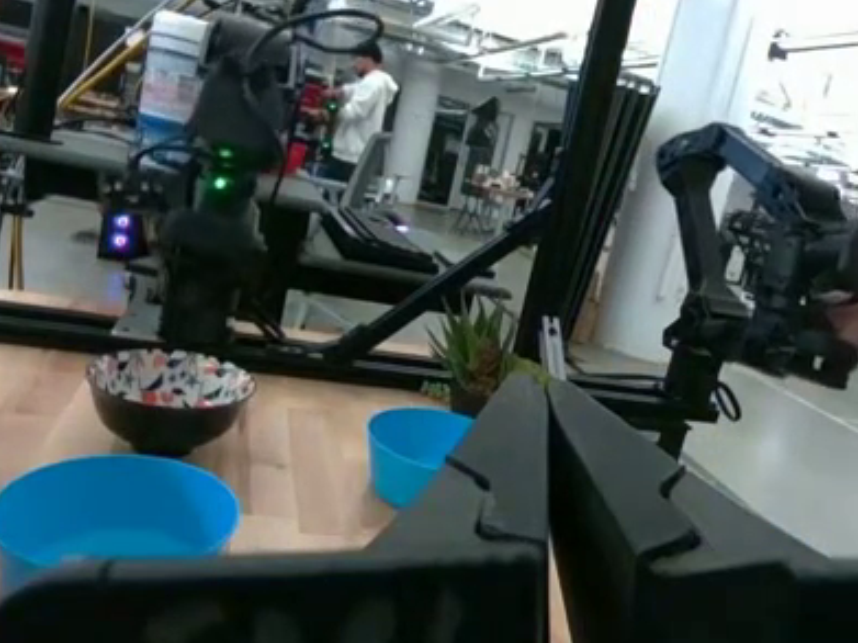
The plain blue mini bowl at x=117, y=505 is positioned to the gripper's left.
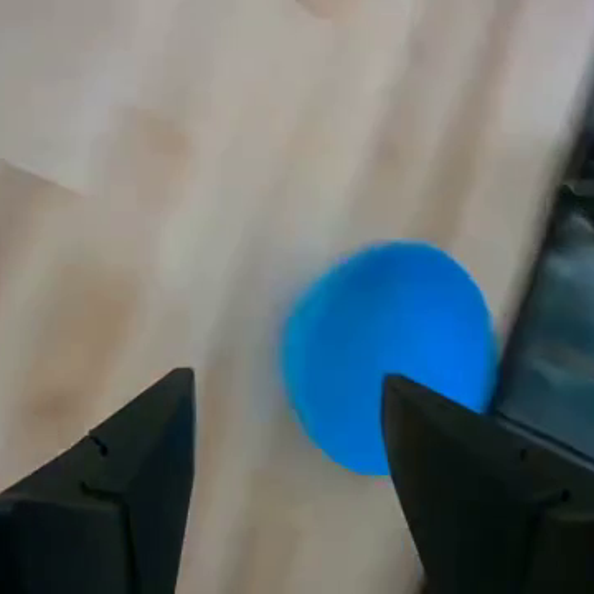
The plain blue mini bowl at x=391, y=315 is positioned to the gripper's right.
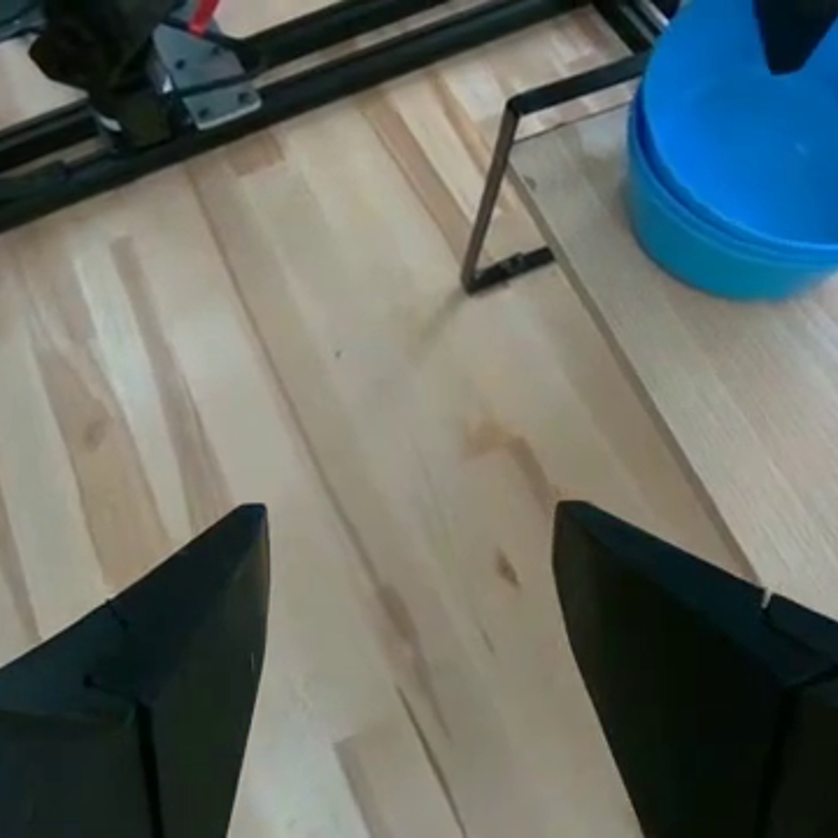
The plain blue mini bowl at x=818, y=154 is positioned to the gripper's right.
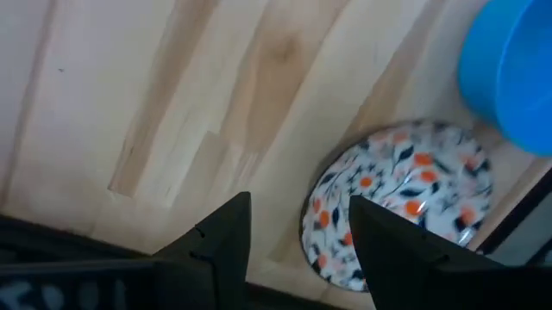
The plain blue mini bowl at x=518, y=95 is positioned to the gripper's right.
